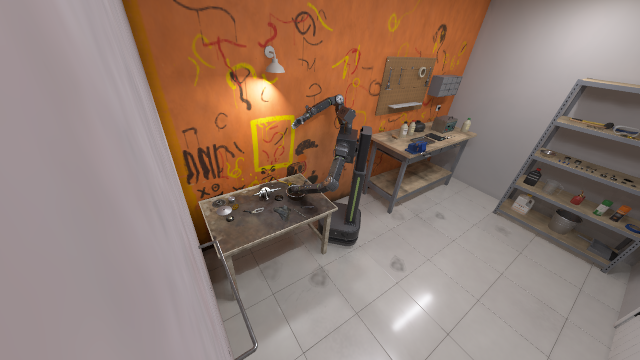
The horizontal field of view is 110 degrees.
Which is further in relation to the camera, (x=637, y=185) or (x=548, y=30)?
(x=548, y=30)

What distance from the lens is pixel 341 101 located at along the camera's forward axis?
2050 mm

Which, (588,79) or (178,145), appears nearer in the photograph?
(178,145)

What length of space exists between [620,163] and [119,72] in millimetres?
3946

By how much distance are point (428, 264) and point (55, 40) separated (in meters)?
2.679

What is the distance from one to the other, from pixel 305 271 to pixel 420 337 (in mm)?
1047

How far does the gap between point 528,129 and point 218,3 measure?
3641 millimetres

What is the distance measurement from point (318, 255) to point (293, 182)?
2.569 ft

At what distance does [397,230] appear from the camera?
267.4 cm

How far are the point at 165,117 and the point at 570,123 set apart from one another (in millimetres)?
3709

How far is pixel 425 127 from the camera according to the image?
3.199 meters

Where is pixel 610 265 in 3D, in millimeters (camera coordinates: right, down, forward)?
(2979, 877, 2313)

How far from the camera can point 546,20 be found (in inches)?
99.30

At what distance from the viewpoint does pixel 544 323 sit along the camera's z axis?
187.8 centimetres

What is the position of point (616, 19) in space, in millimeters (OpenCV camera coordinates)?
(2835, -1535, 2157)

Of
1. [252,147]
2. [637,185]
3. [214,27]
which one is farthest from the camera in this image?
[637,185]

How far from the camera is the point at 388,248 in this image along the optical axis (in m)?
2.432

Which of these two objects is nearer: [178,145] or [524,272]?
[178,145]

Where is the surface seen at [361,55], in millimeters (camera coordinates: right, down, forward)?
(397, -1191, 2158)

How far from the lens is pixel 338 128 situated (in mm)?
2449

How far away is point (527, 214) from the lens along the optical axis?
9.688 ft

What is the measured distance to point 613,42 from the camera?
220.3cm

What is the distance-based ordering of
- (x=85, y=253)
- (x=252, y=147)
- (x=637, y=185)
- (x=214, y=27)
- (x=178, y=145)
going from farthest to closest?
1. (x=637, y=185)
2. (x=252, y=147)
3. (x=178, y=145)
4. (x=214, y=27)
5. (x=85, y=253)
